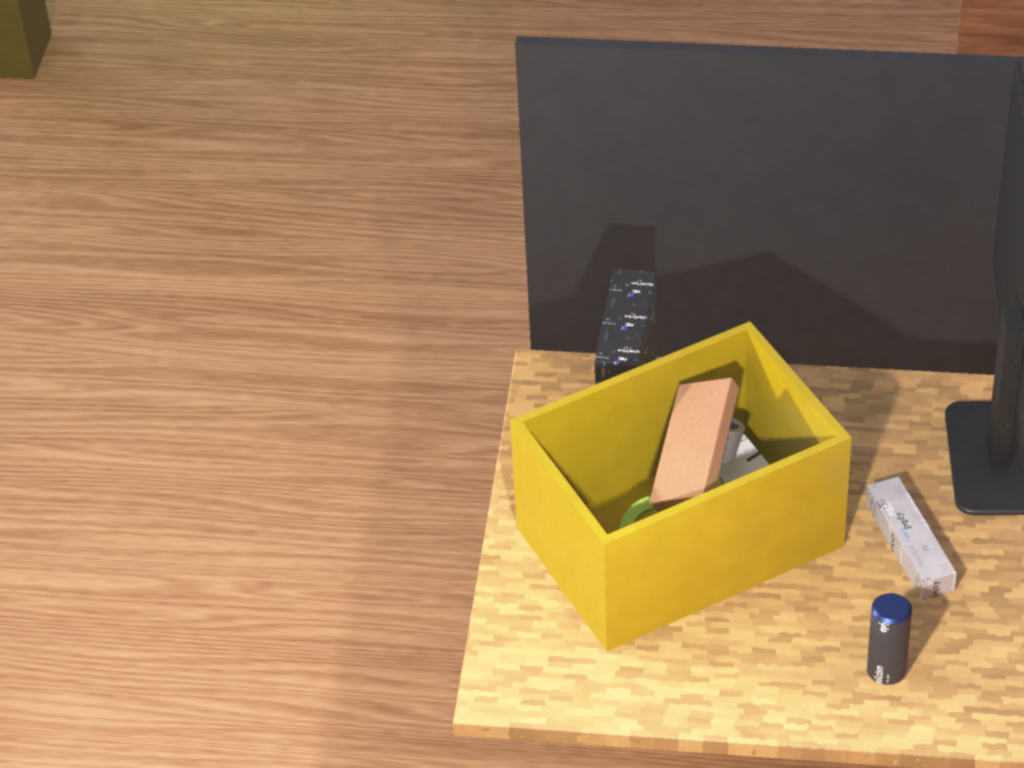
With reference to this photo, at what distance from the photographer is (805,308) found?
14.058 ft

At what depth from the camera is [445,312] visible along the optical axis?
551.7cm

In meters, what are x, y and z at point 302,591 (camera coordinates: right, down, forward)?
(-0.384, 0.380, 5.010)

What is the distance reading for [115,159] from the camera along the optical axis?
19.347 ft

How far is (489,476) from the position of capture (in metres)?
5.19

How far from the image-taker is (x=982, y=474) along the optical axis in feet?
12.75

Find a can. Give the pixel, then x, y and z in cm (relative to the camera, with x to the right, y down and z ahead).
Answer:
(889, 638), at (49.3, 33.2, 356.8)

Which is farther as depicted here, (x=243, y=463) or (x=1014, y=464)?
(x=243, y=463)

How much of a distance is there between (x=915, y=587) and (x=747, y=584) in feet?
0.76

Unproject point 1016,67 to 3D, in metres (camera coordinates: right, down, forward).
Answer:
(0.698, -0.438, 3.783)

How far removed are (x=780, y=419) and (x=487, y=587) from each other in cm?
47.2

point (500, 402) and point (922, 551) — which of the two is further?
point (500, 402)

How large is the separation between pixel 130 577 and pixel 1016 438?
183.7cm

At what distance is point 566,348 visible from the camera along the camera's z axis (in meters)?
4.41

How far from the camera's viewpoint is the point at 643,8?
6193 mm

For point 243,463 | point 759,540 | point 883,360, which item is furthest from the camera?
point 243,463

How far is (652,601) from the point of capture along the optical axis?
3.68 meters

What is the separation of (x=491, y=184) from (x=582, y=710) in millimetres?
2324
